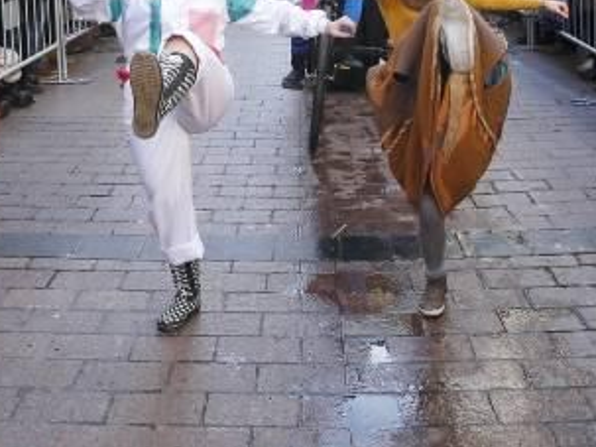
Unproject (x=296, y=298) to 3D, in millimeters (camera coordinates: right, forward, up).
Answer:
(-9, 5596, -323)

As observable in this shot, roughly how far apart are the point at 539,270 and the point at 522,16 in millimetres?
9010

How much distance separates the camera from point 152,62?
181 inches

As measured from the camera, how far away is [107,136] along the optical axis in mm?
9441

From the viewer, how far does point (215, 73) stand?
4.92 m

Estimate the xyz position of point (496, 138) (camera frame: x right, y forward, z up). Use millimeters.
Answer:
(775, 5022, 331)

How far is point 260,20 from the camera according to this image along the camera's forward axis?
5302mm

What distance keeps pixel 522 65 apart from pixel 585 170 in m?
4.73

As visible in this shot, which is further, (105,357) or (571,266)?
(571,266)

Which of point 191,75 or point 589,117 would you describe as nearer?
point 191,75

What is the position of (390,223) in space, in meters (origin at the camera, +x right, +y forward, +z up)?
(0.49, 6.89, 0.00)

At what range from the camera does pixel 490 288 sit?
571 centimetres

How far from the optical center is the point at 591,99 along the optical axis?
34.1ft

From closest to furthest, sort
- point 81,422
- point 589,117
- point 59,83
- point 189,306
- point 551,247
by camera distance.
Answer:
point 81,422
point 189,306
point 551,247
point 589,117
point 59,83

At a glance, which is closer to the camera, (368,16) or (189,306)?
(189,306)

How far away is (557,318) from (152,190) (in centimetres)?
173

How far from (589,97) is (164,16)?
20.6ft

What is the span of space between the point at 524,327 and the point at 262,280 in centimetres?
127

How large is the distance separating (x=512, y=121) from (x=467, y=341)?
487cm

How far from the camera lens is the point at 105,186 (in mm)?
7784

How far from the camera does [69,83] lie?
40.1ft

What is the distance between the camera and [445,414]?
4.36 meters

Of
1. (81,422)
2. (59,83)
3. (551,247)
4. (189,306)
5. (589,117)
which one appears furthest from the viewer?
(59,83)
